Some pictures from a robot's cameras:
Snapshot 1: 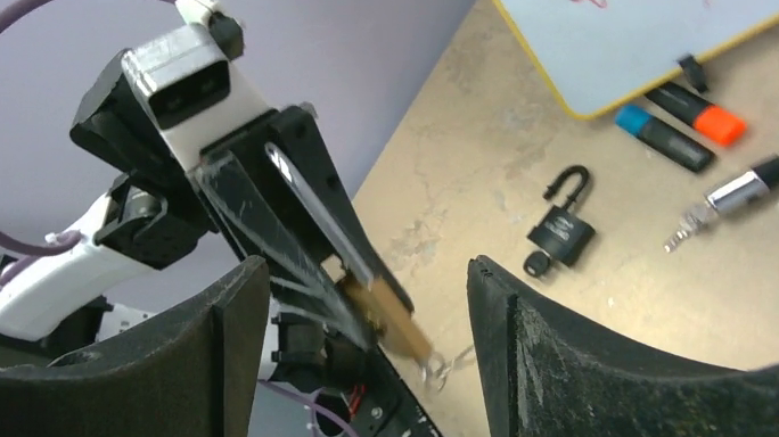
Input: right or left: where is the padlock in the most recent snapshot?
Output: Right.
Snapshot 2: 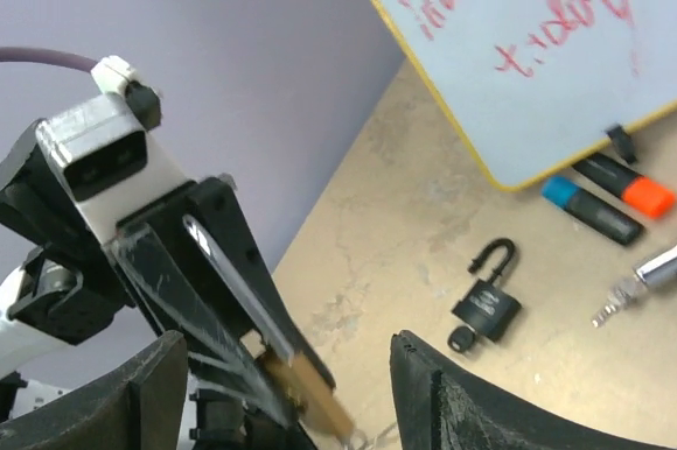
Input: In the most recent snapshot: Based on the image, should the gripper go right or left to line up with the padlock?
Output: Right.
